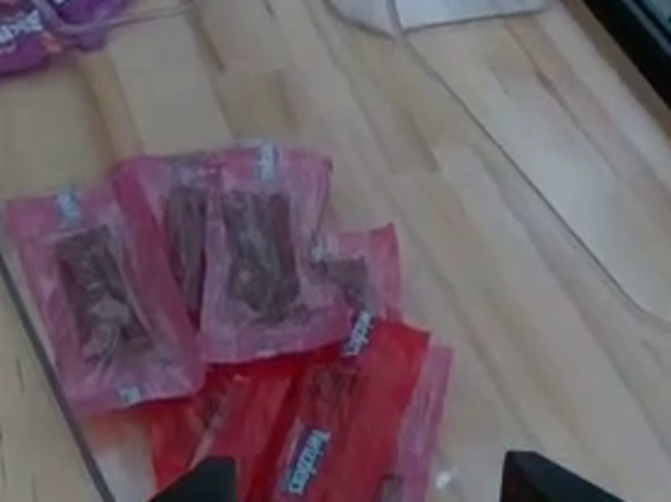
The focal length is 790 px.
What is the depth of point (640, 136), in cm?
41.6
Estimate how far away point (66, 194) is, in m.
0.331
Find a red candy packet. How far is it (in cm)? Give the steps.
Position in the image: (85, 237)
Edge pixels: (42, 317), (166, 276)
Apparent span = sqrt((166 - 42)^2 + (317 - 276)^2) = 131 px
Physical span ≈ 4.9 cm
Depth = focal length * physical span / apparent span = 790 * 4.9 / 131 = 29.5 cm
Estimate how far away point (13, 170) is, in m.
0.336
